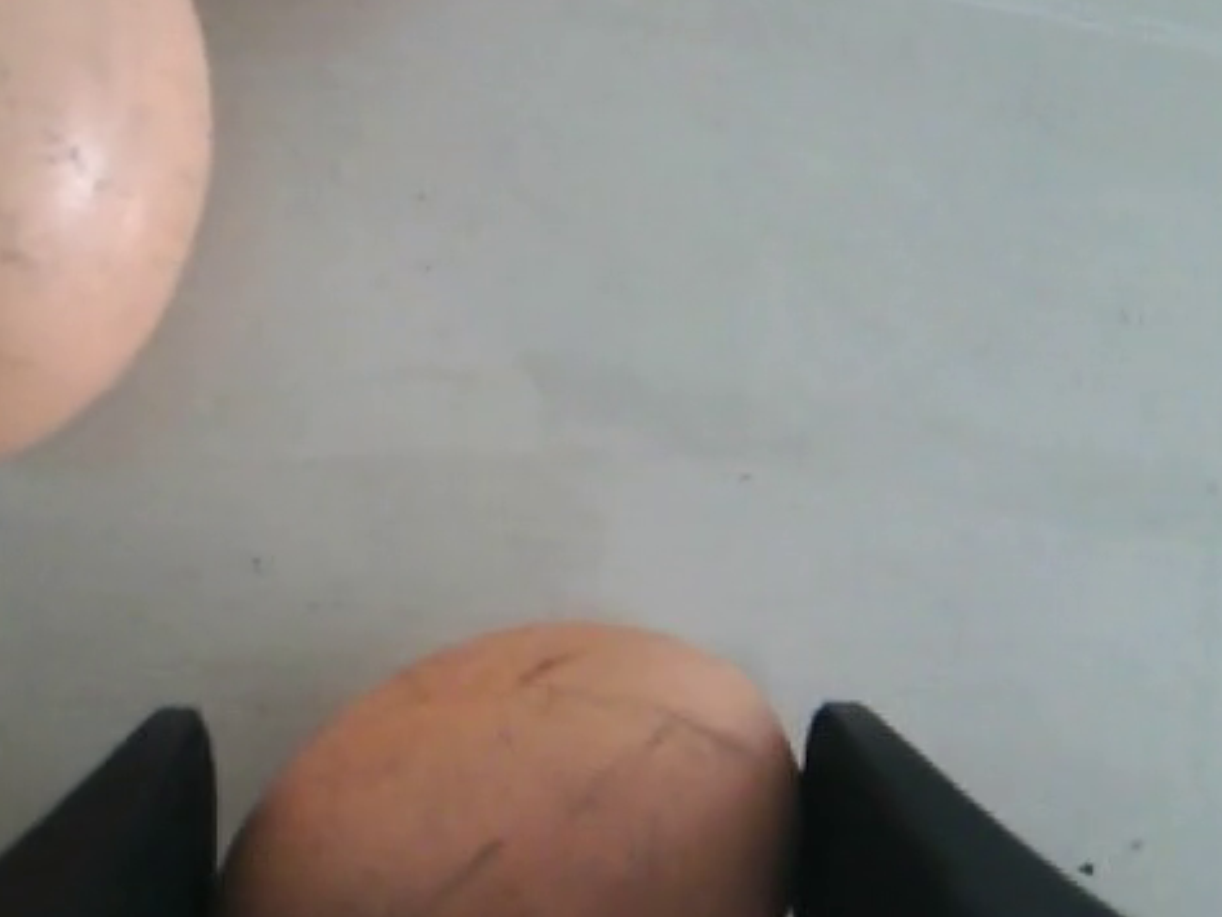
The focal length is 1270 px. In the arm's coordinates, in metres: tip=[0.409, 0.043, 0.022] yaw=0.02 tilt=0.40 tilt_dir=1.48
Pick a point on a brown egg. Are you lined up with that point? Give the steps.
Brown egg: at (505, 895)
Where the gripper would land: (510, 799)
Gap right in the image ≈ -0.001 m
Gap up in the image ≈ -0.003 m
Image right, in the arm's axes = (cos(yaw), sin(yaw)) = (cos(0.02), sin(0.02)) = (1.000, 0.020)
Image up, in the arm's axes = (-sin(yaw), cos(yaw)) = (-0.020, 1.000)
Move = gap right × image right + gap up × image up = -0.001 × (1.000, 0.020) + (-0.003) × (-0.020, 1.000) = (-0.001, -0.003) m
Goal = tip + move = (0.409, 0.043) + (-0.001, -0.003) = (0.408, 0.040) m
Length of the move = √((-0.001)² + (-0.003)²) = 0.003 m
Lined up (within 0.02 m)? 0.003 < 0.02, so yes
